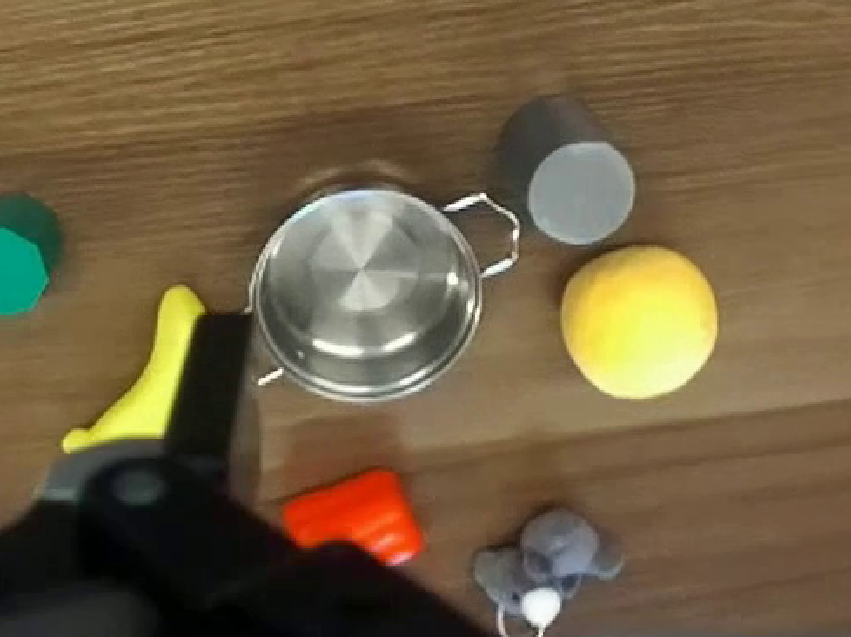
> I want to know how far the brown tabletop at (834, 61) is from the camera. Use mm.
557 mm
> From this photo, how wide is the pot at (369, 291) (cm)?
10.2 cm
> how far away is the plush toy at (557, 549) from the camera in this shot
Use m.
0.609 m
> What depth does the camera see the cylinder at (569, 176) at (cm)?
49.8 cm
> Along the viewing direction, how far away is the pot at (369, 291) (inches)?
22.8 in
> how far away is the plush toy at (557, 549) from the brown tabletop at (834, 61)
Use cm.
25.8 cm
